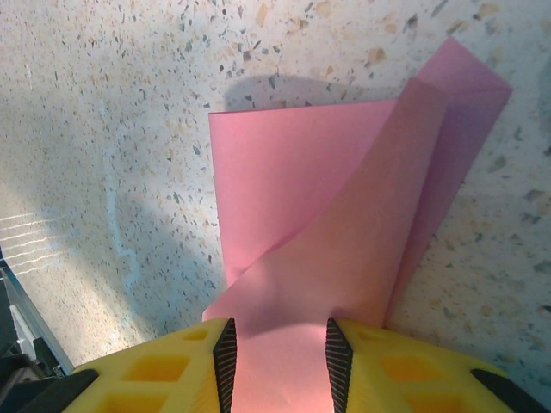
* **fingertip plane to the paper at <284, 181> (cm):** 1.8
